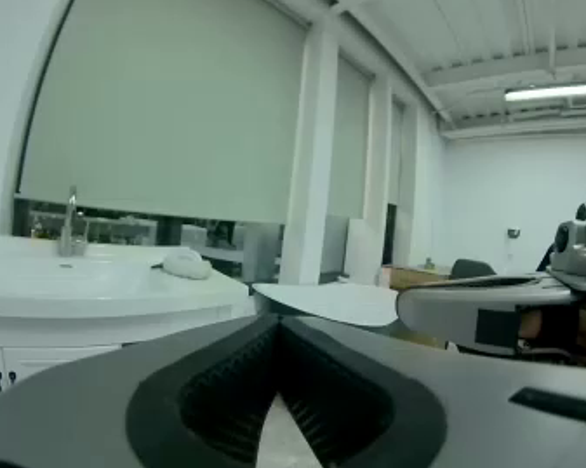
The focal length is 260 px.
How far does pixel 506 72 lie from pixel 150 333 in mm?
3678

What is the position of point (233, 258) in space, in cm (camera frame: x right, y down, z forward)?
(-51.0, 21.9, 225.8)

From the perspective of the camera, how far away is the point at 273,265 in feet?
7.47

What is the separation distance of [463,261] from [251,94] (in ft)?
6.58

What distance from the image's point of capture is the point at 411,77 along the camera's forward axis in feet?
8.99

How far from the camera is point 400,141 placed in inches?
122.75

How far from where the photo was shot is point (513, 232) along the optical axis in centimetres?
341.0

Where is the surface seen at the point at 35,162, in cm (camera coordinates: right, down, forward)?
(-106.5, -24.8, 77.3)

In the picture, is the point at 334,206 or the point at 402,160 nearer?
the point at 334,206

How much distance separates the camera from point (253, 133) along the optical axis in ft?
5.03

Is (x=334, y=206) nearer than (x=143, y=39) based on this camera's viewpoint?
No

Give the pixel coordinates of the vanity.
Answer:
(46, 305)

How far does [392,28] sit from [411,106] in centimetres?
122.2

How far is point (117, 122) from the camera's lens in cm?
97.8

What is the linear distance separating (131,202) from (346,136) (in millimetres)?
1860

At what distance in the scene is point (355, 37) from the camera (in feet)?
6.14

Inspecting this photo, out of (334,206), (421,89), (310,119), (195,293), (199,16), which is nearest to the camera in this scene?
(195,293)

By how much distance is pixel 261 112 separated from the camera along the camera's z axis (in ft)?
5.09
